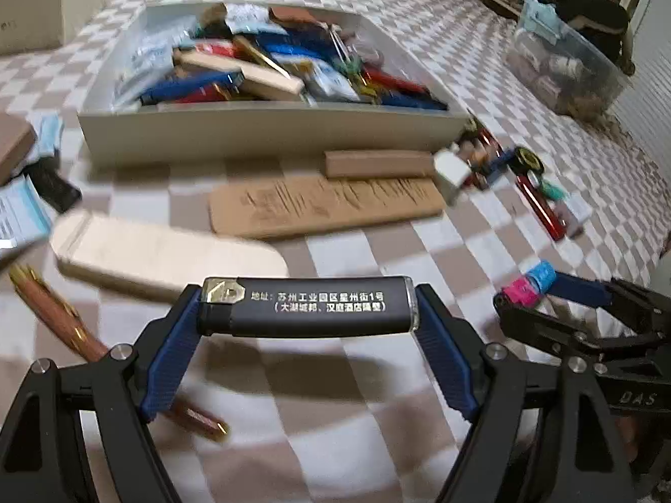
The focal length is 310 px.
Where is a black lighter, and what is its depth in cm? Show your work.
Pixel: (309, 307)
Opposite edges: (306, 278), (307, 339)
Size in pixels = √((307 − 306)² + (339 − 278)²) = 61 px
True size ≈ 2.2 cm
Depth = focal length × true size ÷ size in pixels = 310 × 2.2 ÷ 61 = 11.2 cm
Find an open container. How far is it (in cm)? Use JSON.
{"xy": [267, 127], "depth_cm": 19.9}
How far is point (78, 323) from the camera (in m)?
0.109
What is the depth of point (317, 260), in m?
0.174
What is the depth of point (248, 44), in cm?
24.1
